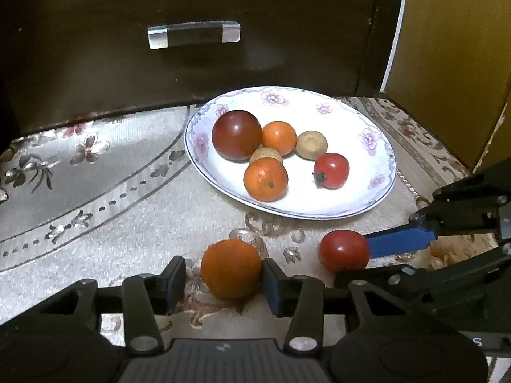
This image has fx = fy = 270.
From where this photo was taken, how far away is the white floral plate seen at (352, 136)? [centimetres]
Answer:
about 23.9 cm
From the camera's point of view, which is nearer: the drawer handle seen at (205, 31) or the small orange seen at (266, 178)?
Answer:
the small orange
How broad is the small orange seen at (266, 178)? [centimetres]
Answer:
about 3.1 cm
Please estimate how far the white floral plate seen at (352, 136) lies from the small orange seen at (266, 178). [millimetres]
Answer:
about 126 mm
